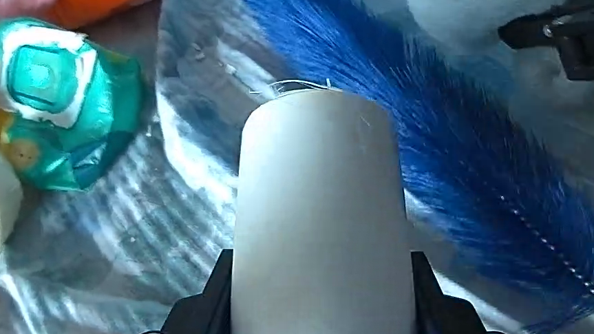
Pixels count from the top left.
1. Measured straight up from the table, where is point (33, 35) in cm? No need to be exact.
6
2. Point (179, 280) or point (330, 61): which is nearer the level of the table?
point (179, 280)
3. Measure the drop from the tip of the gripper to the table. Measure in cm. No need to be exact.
5
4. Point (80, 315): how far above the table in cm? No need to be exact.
0
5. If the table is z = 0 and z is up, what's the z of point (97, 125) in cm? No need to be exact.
2
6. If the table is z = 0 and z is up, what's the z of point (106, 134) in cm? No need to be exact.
2
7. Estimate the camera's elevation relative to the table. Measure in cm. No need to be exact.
17
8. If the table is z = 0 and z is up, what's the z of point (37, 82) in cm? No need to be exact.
3
